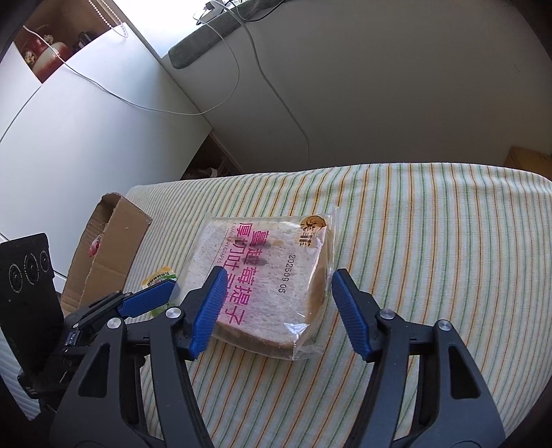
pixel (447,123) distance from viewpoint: 34.7 cm.
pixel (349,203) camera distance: 16.0 cm.
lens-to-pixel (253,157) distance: 74.1 cm.
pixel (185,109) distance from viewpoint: 56.5 cm.
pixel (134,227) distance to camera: 26.0 cm.
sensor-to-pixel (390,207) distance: 14.1 cm.
